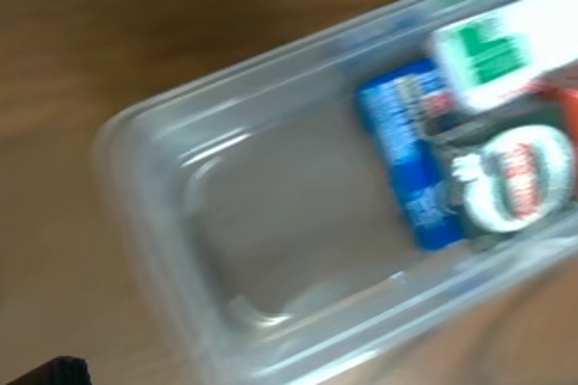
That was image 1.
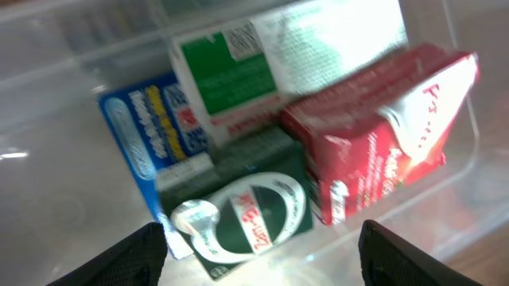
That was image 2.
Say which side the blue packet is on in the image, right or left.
left
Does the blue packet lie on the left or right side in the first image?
right
